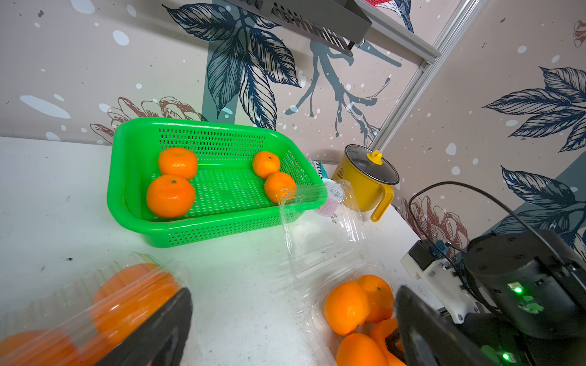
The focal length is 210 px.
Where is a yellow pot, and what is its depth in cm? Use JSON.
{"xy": [363, 168], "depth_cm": 54.4}
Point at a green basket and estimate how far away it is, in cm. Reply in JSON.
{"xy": [222, 155], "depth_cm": 52.4}
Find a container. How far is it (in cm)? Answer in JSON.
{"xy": [330, 258], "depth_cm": 44.9}
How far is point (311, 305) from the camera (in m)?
0.360
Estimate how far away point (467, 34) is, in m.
0.590
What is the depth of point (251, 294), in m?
0.337
